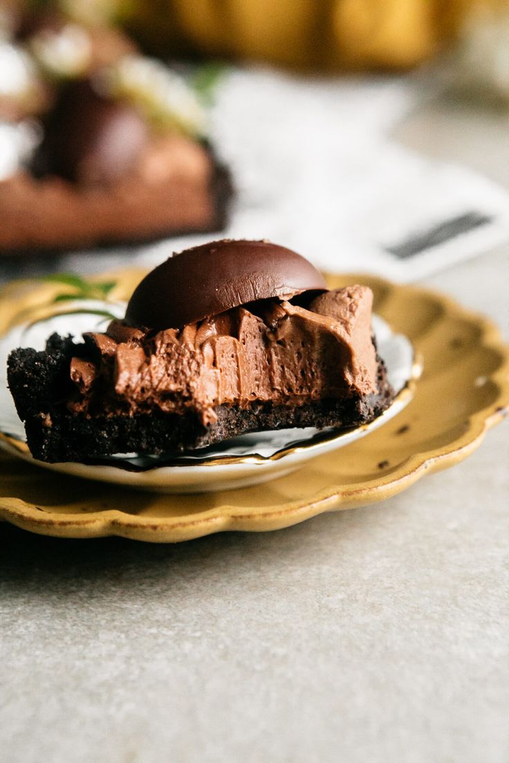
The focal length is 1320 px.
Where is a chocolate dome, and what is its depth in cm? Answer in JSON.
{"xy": [218, 282], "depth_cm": 34.1}
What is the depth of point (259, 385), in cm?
33.9
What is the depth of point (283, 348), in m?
0.340
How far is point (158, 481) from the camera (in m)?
0.327
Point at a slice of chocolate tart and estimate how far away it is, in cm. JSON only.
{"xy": [206, 360], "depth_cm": 33.1}
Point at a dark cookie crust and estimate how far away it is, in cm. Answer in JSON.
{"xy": [157, 426], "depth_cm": 32.9}
